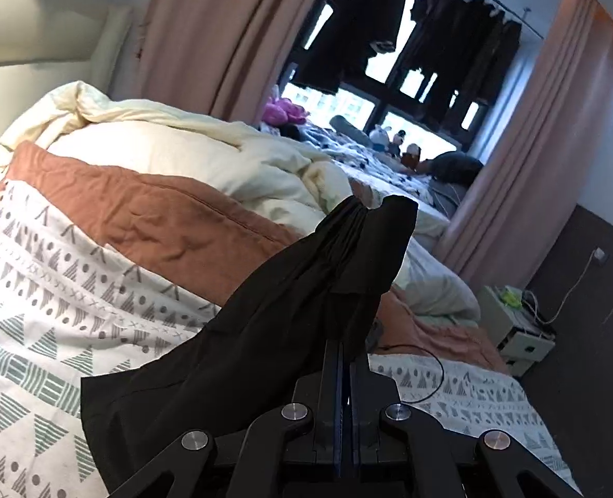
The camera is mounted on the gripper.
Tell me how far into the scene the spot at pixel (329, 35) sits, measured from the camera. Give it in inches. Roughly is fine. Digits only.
55
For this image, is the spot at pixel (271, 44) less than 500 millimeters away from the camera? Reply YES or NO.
NO
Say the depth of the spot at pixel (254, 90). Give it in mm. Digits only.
1220
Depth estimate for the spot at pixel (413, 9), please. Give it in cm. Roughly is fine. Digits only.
153
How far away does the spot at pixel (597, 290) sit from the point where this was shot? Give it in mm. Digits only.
1198
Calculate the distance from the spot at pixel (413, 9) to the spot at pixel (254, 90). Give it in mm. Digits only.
1261
